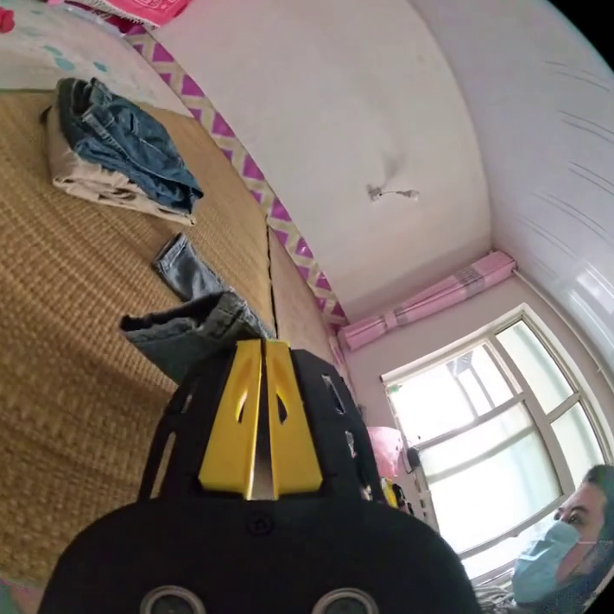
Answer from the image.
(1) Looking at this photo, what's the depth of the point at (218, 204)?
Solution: About 866 mm
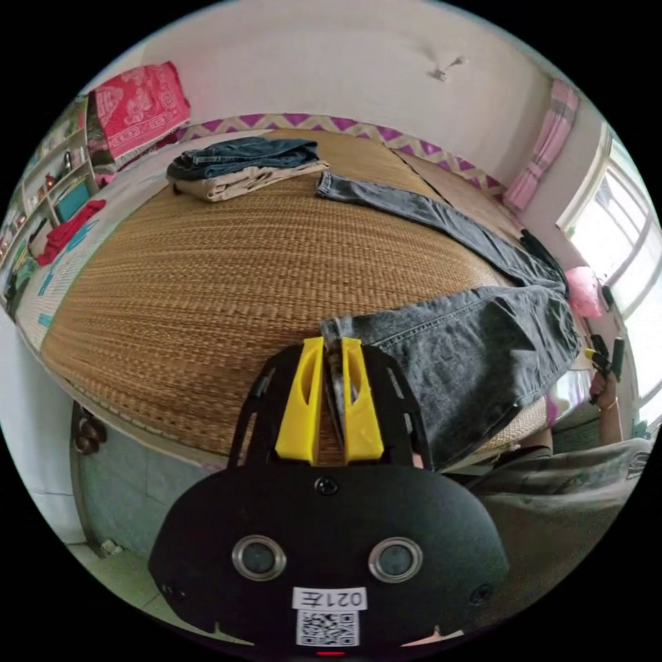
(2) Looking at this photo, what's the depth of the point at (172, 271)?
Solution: About 202 mm
